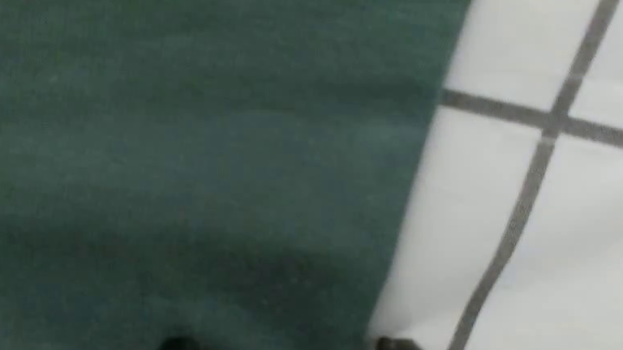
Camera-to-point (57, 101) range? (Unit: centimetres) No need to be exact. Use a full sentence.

Point (57, 101) has a depth from the camera of 10 centimeters.

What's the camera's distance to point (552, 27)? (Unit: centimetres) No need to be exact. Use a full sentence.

From where the picture was taken, point (552, 27) is about 10 centimeters away.

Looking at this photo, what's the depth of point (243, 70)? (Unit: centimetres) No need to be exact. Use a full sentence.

In camera coordinates, point (243, 70) has a depth of 10 centimeters.

